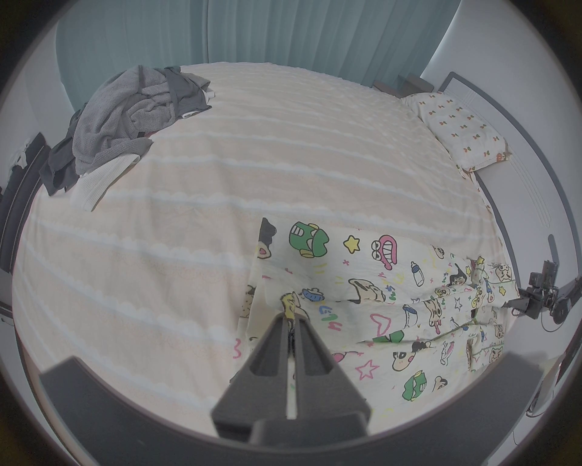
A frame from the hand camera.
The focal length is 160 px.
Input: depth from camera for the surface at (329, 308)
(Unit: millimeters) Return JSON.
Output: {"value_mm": 144}
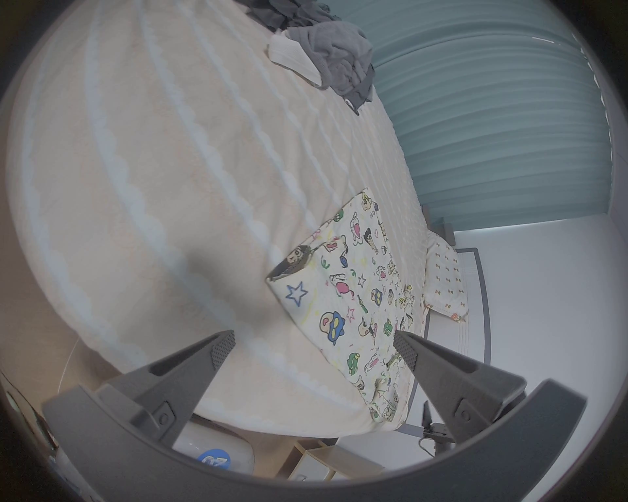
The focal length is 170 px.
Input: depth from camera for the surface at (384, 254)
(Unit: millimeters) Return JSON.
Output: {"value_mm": 412}
